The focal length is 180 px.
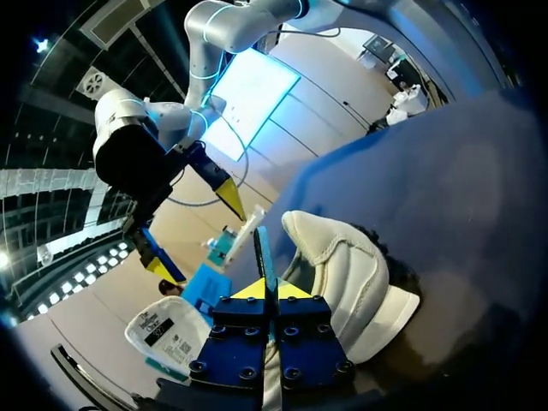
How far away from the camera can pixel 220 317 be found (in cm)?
6.5

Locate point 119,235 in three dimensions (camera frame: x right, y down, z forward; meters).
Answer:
(-6.012, 1.030, 5.172)

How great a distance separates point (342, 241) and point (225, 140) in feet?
5.929

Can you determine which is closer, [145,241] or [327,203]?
[145,241]

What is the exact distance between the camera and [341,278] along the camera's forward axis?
0.095 meters

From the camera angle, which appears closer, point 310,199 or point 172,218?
point 310,199

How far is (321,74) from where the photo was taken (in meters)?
1.884

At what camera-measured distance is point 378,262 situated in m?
0.103

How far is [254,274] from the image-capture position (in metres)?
0.501

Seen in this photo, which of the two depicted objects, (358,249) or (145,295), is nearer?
(358,249)

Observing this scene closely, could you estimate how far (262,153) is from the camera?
2102mm

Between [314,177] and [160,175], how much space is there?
0.526 metres

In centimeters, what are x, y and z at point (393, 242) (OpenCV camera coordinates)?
(13.2, 3.6, 16.4)

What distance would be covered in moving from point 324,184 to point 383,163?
21.5 cm

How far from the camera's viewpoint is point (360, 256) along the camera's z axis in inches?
4.03

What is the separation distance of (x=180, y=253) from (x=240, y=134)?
196.2 centimetres

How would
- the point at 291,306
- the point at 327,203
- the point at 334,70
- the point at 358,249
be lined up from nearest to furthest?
the point at 291,306, the point at 358,249, the point at 327,203, the point at 334,70

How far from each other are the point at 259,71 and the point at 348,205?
1.616 meters

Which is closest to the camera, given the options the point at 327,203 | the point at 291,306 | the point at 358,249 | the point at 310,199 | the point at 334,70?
the point at 291,306

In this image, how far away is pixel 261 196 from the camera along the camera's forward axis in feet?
7.383

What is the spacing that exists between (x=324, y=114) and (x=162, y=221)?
2.714 meters

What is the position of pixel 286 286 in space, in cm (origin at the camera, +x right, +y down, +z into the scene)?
(0.8, 4.4, 9.8)

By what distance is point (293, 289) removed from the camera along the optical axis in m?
0.094
